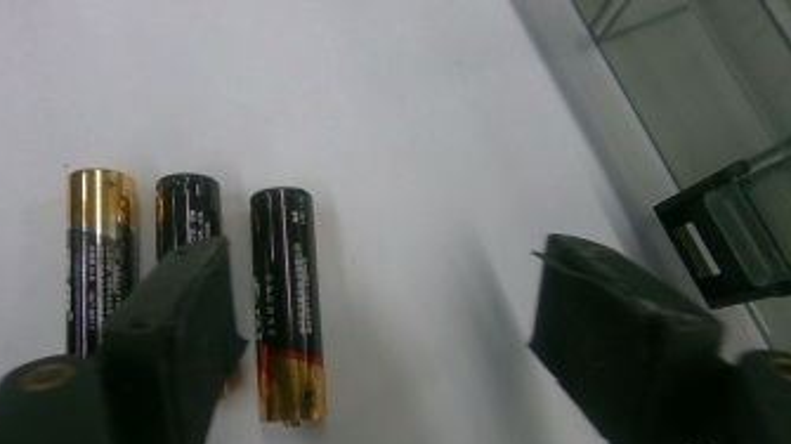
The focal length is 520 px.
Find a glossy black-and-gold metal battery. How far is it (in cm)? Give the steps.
Position in the image: (284, 272)
Opposite edges: (278, 190), (294, 423)
Apparent size = √((294 - 278)² + (423 - 190)²) = 234 px
Real size ≈ 4.9 cm
Depth = focal length × real size / apparent size = 520 × 4.9 / 234 = 10.9 cm
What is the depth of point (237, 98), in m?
0.127
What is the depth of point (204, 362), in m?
0.077
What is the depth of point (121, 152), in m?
0.124
